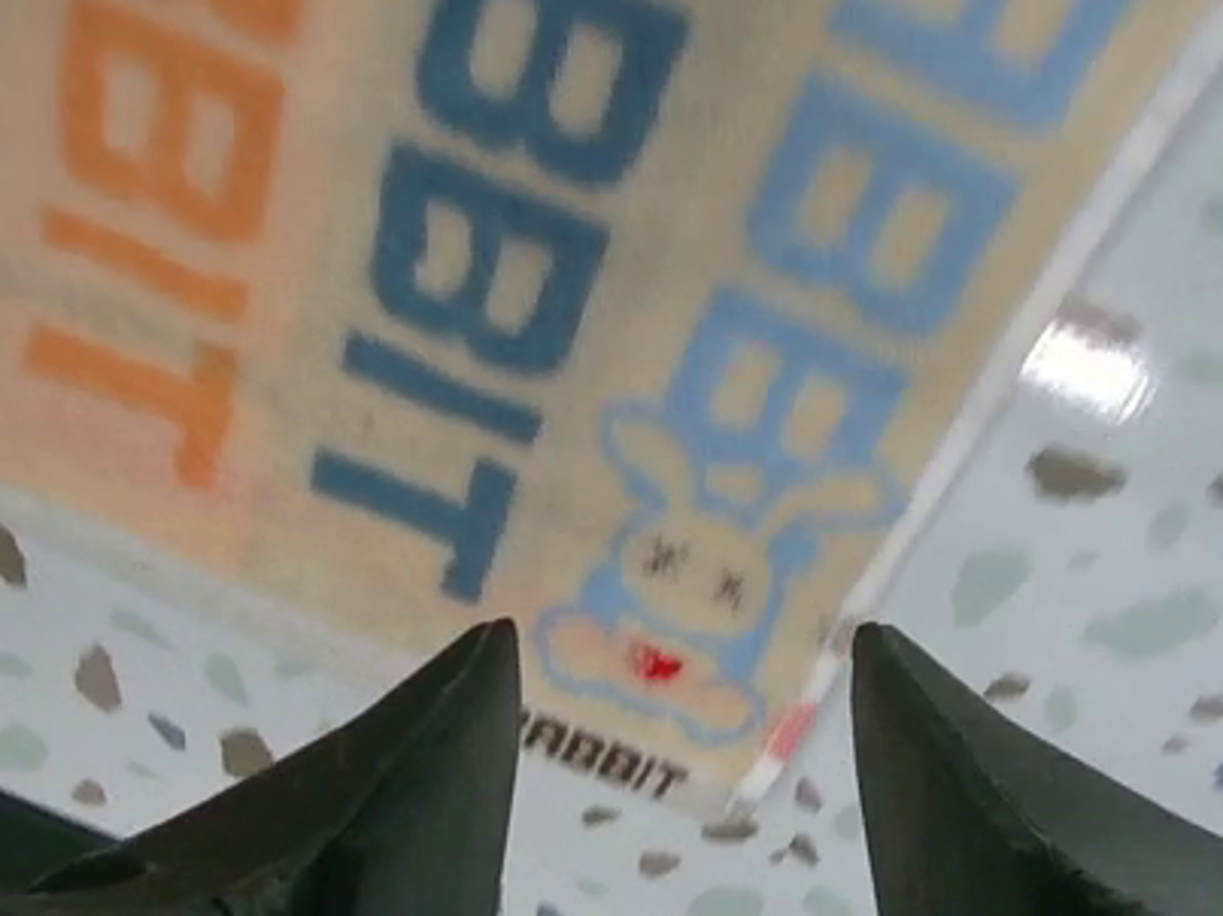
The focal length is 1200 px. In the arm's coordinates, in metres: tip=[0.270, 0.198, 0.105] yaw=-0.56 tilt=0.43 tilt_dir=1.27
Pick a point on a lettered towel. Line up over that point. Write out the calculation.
Lettered towel: pixel (438, 195)
Going straight down, the gripper lands at: (745, 381)
Gap right in the picture ≈ -0.056 m
Gap up in the picture ≈ 0.036 m
Picture right, in the arm's axes = (cos(yaw), sin(yaw)) = (cos(-0.56), sin(-0.56)) = (0.847, -0.531)
Picture up, in the arm's axes = (-sin(yaw), cos(yaw)) = (0.531, 0.847)
Move = gap right · picture right + gap up · picture up = -0.056 · (0.847, -0.531) + 0.036 · (0.531, 0.847) = (-0.028, 0.060) m
Goal = tip + move = (0.270, 0.198) + (-0.028, 0.060) = (0.242, 0.258) m
Distance to move = √((-0.028)² + 0.060²) = 0.066 m
Lined up to begin with (within 0.02 m)? 0.066 ≥ 0.02, so no
